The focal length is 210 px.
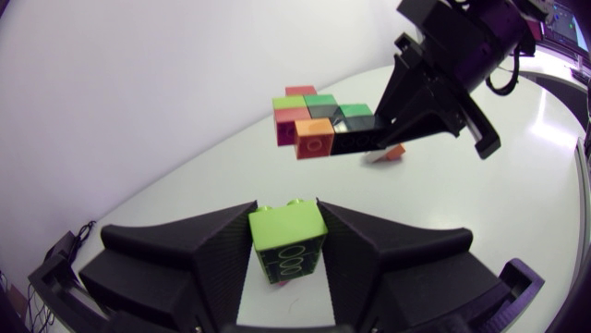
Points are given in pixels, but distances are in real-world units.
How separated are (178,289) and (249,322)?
21.8cm

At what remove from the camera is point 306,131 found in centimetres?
17.5

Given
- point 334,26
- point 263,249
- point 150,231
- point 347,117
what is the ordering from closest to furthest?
point 150,231, point 263,249, point 347,117, point 334,26

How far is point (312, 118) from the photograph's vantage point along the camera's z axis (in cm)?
18.5

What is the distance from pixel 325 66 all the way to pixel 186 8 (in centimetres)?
54.8

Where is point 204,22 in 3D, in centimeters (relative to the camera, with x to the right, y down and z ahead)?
(-24.5, -38.5, 51.5)

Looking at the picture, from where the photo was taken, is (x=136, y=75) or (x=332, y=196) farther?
(x=136, y=75)

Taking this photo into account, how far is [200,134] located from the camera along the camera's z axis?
631 millimetres

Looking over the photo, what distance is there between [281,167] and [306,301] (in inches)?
10.65

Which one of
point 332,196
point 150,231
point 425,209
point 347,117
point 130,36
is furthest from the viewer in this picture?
point 130,36

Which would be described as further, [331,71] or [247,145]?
[331,71]

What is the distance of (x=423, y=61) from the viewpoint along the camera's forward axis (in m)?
0.148

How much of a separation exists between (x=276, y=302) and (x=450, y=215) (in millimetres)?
235

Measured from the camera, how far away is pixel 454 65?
0.109m

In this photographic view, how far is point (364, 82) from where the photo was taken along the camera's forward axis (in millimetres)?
694

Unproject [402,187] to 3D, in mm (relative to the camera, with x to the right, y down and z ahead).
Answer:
(170, 54, 270)

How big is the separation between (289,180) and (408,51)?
11.26 inches

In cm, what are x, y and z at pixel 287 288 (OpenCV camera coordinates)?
(0.2, 15.8, 20.5)

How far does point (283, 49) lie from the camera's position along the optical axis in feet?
2.189

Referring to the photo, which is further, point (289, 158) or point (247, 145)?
point (247, 145)

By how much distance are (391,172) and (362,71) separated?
0.714 m

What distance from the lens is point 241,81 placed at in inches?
25.20

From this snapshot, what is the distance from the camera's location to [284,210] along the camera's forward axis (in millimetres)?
97
